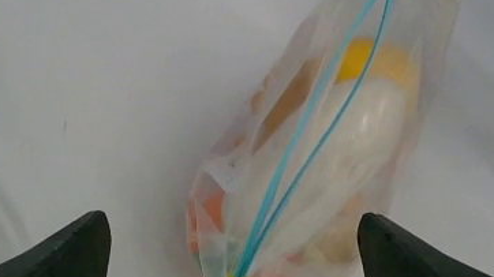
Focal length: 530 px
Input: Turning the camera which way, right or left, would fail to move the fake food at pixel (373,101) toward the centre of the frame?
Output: left
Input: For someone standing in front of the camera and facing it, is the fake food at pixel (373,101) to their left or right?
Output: left
